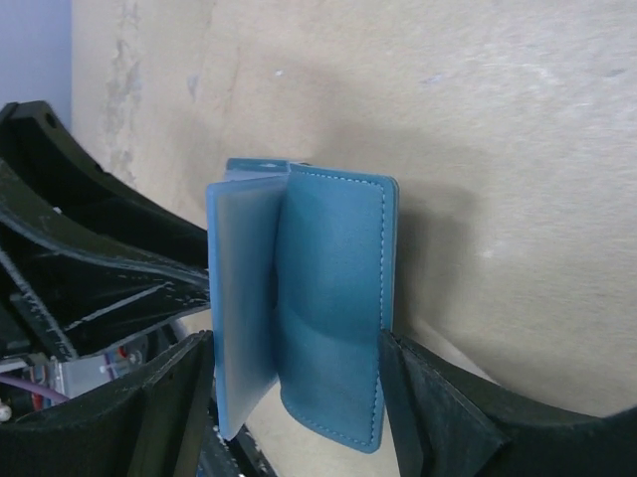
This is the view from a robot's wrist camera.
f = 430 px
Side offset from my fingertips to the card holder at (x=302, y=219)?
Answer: right by 3 millimeters
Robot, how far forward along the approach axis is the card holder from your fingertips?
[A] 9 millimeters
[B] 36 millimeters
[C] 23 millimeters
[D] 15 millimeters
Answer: [B]
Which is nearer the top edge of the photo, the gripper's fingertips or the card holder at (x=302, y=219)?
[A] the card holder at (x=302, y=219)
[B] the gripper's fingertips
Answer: [A]
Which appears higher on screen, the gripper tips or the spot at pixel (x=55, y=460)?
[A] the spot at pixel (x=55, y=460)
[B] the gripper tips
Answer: [B]
